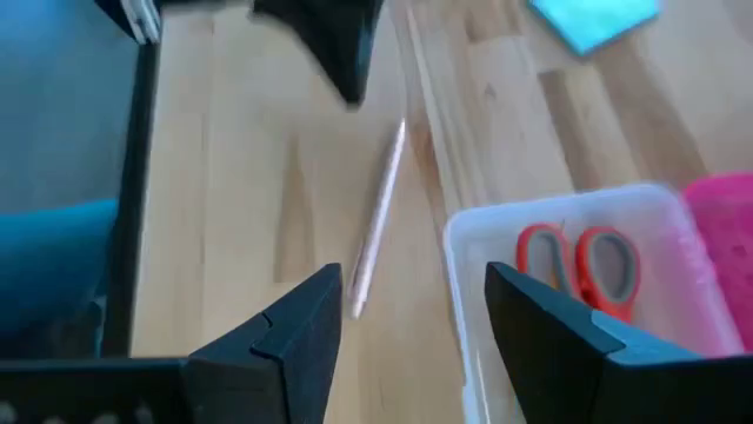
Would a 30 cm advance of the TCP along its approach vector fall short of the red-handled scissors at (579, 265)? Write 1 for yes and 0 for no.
0
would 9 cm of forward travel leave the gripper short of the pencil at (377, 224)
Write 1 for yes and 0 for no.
1
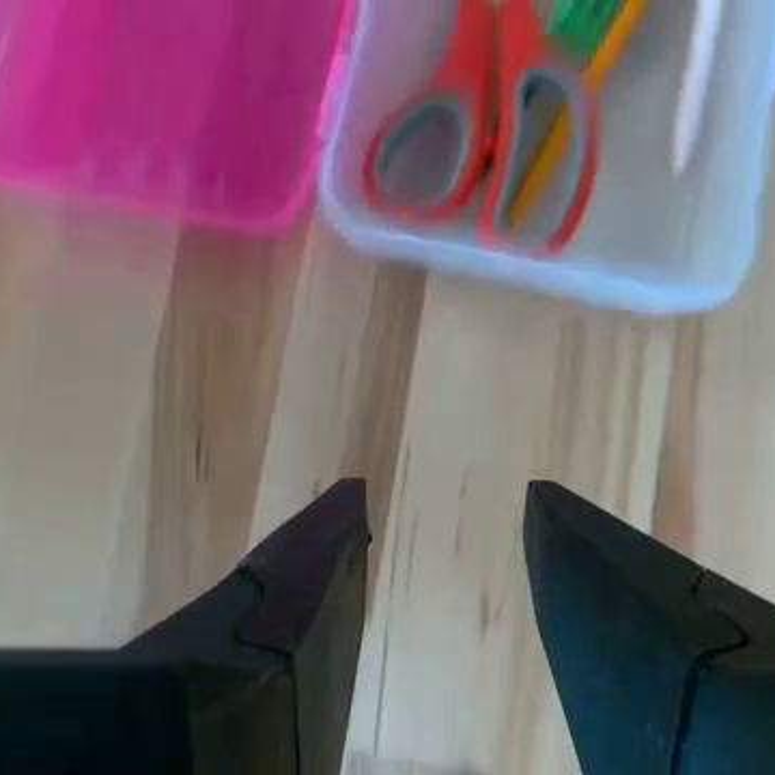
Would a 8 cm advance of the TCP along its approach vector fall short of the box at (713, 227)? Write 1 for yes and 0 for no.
1
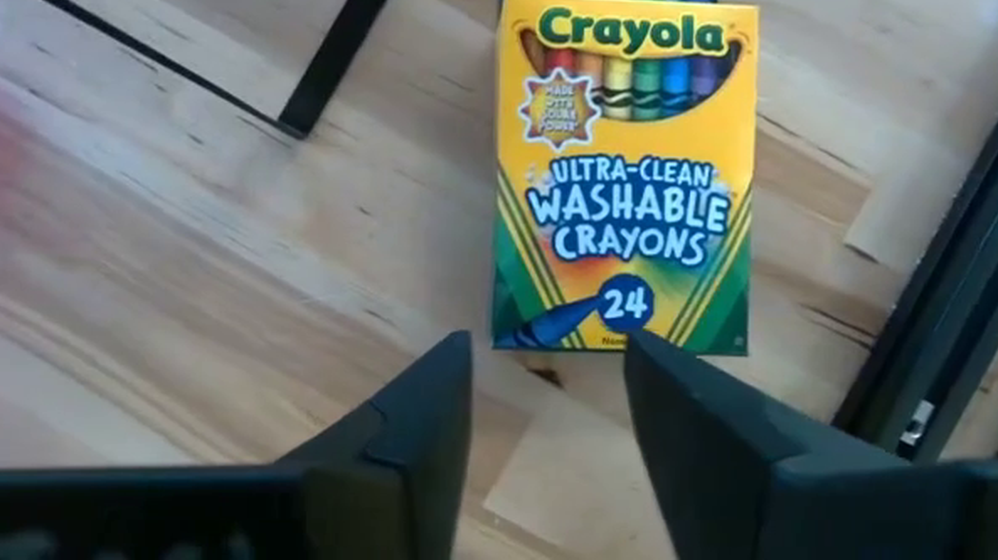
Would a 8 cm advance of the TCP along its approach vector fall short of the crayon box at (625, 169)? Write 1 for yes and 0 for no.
0
